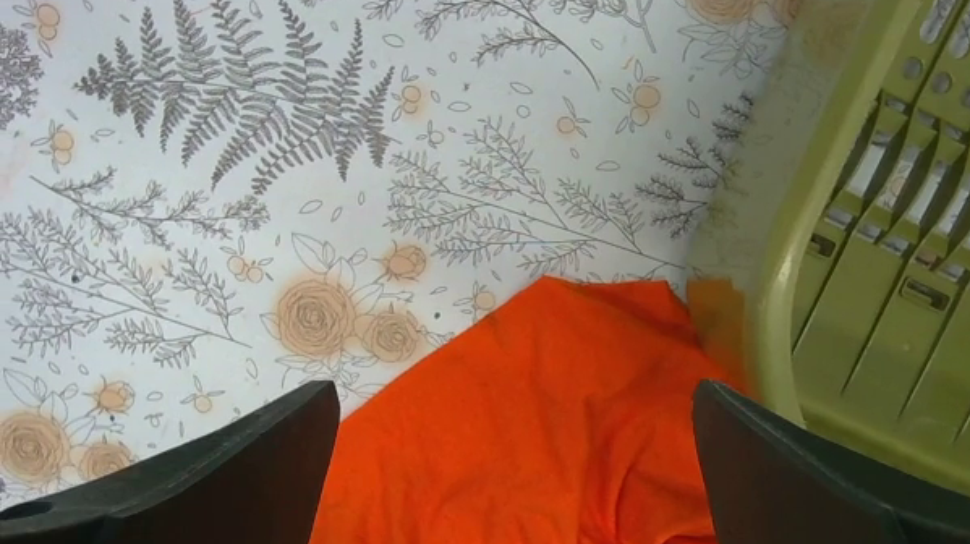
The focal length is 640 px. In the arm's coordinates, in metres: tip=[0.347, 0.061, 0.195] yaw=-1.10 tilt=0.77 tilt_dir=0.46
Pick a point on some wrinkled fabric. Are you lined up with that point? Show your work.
Wrinkled fabric: pixel (569, 517)
Where the gripper would land if lowered vertically: (514, 314)
Gap right in the image: about 0.027 m
Gap up in the image: about -0.099 m
Image right, in the arm's axes = (cos(yaw), sin(yaw)) = (cos(-1.10), sin(-1.10)) = (0.454, -0.891)
Image up, in the arm's axes = (-sin(yaw), cos(yaw)) = (0.891, 0.454)
Move = gap right * image right + gap up * image up = 0.027 * (0.454, -0.891) + (-0.099) * (0.891, 0.454) = (-0.076, -0.069) m
Goal = tip + move = (0.347, 0.061) + (-0.076, -0.069) = (0.271, -0.008) m
Length of the move = sqrt((-0.076)^2 + (-0.069)^2) = 0.103 m
Lined up (within 0.02 m)? 0.103 >= 0.02, so no
